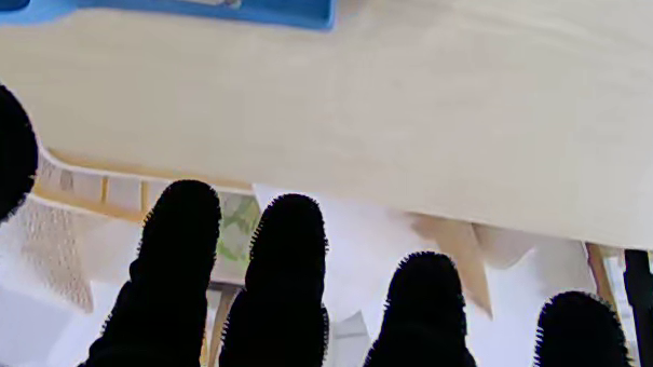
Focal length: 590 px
(1) The surface at [390, 58] and the surface at [630, 196]: how much farther off is the second one?
Solution: My estimate is 6.3 in.
(2) The surface at [50, 228] and the surface at [547, 256]: how much farther off is the second one?
Solution: My estimate is 6.8 in.
(3) The surface at [22, 42] and the surface at [347, 318]: how much farther off is the second one?
Solution: My estimate is 12.6 in.
(4) how far the surface at [172, 72] from the surface at [50, 228]
Solution: Somewhere around 13.4 in.
(5) From this vantage point, how far off is the surface at [172, 72]?
Solution: Its depth is about 11.1 in.
